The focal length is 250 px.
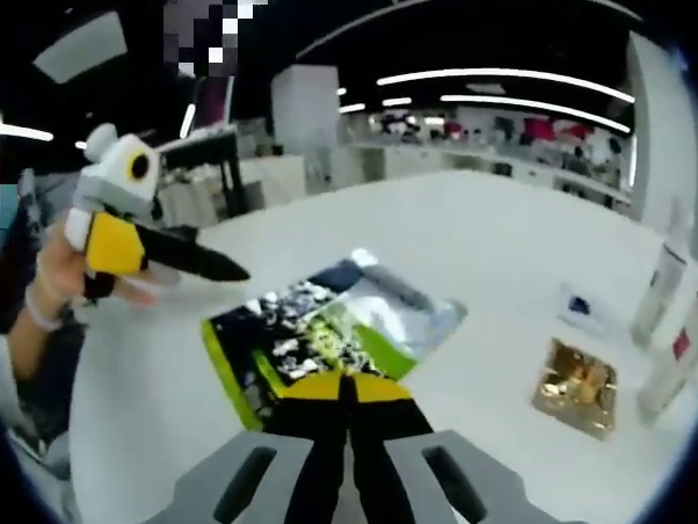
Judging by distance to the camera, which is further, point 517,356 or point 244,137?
point 244,137

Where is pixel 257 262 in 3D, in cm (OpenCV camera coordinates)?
(-10.1, 0.0, 26.1)

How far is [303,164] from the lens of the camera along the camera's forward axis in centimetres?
189.8

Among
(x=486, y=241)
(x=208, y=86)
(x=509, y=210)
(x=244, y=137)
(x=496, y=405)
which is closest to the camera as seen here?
(x=496, y=405)

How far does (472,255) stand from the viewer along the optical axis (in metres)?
0.244

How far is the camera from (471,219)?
346 mm

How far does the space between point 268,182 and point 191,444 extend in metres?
1.944

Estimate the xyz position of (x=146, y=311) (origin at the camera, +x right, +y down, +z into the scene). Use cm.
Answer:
(-20.6, 4.9, 18.4)

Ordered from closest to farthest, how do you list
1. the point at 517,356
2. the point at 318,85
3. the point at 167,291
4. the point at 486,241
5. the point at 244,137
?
the point at 517,356 < the point at 167,291 < the point at 486,241 < the point at 318,85 < the point at 244,137

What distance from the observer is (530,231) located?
0.303m

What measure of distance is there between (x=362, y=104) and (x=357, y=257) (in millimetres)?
5018

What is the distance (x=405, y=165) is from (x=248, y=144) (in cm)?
344.4

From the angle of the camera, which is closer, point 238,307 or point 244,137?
point 238,307

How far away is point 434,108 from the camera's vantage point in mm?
3964

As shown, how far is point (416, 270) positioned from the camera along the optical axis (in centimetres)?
22.4

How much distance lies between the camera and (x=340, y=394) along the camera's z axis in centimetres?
8.8

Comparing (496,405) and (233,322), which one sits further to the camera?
(233,322)

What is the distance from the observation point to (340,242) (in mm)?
291

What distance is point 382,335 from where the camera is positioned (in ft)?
0.498

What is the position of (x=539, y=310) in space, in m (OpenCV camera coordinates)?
(0.157, 0.039, 0.155)

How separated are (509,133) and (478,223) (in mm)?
4926

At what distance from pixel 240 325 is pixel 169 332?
0.071 meters

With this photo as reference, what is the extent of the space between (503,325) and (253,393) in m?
0.171
